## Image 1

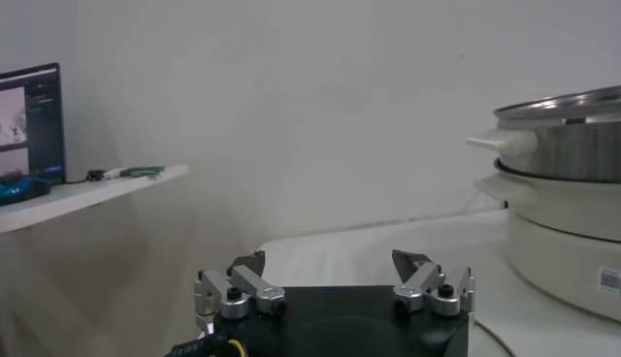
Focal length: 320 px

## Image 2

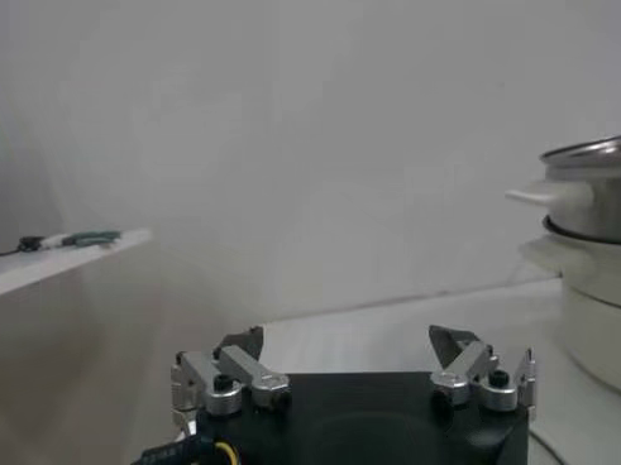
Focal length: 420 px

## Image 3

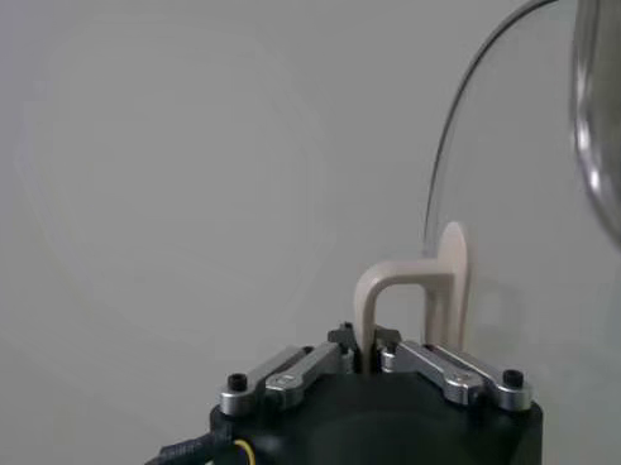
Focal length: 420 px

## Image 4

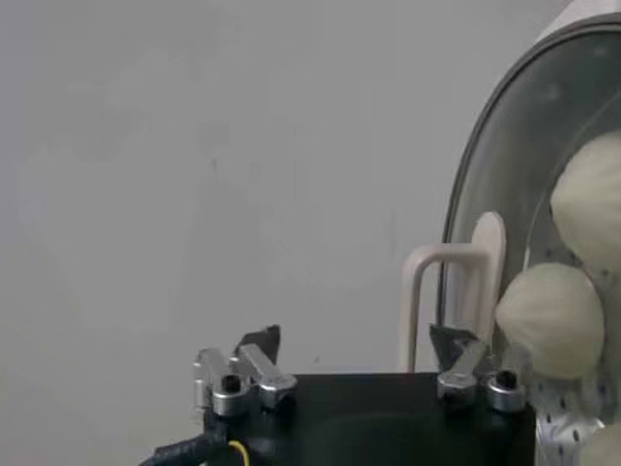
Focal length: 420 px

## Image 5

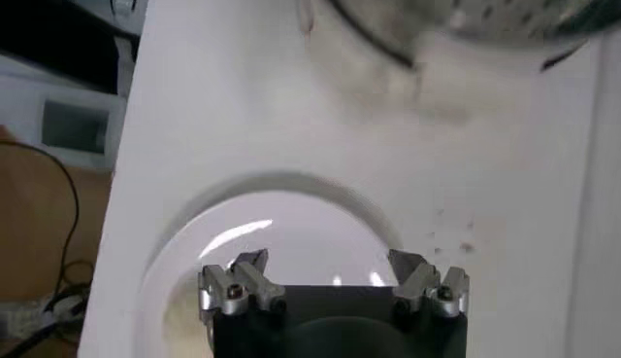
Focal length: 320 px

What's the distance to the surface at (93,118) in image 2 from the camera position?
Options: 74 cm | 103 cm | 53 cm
74 cm
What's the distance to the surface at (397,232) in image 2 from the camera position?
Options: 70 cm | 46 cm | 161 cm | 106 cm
70 cm
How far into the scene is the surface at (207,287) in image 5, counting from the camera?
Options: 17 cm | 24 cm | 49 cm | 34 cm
17 cm
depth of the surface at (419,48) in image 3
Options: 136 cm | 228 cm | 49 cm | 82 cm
49 cm
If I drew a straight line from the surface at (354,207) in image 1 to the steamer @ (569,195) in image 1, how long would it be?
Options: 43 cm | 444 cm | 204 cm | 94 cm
43 cm
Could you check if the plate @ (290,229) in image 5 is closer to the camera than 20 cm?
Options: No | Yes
No
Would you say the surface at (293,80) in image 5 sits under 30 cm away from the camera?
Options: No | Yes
No
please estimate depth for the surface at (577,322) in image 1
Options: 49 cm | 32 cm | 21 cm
32 cm
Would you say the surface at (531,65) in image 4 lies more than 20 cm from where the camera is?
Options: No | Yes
Yes
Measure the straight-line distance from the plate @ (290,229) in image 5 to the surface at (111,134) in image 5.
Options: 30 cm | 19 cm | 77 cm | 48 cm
77 cm
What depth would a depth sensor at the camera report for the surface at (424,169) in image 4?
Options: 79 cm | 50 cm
50 cm
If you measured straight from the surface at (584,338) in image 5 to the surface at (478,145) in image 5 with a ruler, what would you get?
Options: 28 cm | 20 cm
28 cm
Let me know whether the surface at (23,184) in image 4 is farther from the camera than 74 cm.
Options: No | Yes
No
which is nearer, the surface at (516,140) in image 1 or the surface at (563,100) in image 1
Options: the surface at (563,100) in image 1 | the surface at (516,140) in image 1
the surface at (516,140) in image 1
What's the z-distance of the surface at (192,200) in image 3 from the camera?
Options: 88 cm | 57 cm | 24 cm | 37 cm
57 cm
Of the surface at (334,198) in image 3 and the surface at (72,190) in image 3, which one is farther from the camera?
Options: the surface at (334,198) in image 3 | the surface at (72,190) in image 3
the surface at (72,190) in image 3
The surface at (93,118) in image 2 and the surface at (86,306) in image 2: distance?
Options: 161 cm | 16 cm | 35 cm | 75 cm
35 cm
